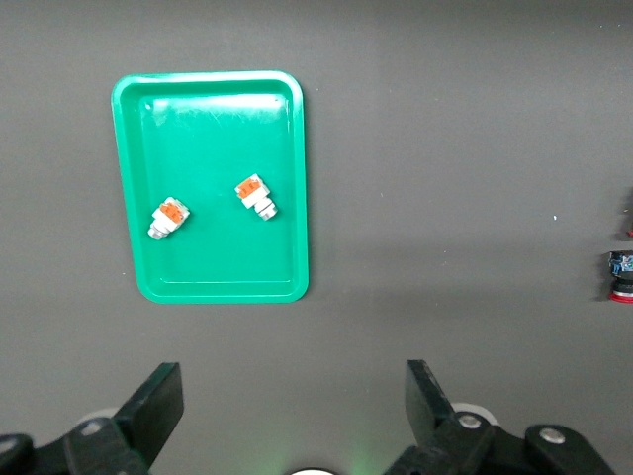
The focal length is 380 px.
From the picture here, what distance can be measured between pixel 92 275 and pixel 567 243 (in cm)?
74.8

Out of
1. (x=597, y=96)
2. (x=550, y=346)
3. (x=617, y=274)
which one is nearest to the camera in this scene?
(x=597, y=96)

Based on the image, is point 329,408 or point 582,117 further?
point 329,408

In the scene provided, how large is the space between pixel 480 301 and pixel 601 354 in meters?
0.23

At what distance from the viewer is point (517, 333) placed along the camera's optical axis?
618 mm

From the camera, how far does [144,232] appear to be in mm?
575

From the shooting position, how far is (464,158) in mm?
555

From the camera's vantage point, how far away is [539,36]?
0.51m

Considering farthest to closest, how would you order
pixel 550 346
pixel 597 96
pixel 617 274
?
1. pixel 550 346
2. pixel 617 274
3. pixel 597 96

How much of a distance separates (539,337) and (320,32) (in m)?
0.58

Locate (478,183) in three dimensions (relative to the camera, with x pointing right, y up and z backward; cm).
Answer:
(23.4, 8.6, -56.3)

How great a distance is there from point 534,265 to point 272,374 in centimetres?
45.8

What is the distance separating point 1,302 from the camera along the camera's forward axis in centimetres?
63.1

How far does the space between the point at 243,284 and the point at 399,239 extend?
252 mm

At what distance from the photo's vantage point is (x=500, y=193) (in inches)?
22.24

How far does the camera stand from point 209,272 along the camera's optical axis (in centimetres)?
60.7

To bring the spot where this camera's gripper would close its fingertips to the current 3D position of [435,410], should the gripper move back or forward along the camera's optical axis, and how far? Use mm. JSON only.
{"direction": "back", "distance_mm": 49}

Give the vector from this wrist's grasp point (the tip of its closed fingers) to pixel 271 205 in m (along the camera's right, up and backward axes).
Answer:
(-0.059, 0.115, -0.388)

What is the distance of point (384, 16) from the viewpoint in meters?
0.51

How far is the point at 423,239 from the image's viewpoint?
586 millimetres

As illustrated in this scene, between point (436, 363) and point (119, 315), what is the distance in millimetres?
533

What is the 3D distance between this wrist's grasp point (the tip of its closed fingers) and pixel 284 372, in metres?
0.51

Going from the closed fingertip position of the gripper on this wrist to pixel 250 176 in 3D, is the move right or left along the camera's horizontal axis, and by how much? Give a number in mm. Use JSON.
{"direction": "left", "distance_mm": 92}

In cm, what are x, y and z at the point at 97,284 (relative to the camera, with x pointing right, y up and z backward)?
(-36.1, -7.0, -61.9)

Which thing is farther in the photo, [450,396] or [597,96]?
[450,396]

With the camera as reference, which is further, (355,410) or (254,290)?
(355,410)

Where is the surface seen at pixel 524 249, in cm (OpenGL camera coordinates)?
(31.5, -1.2, -58.4)
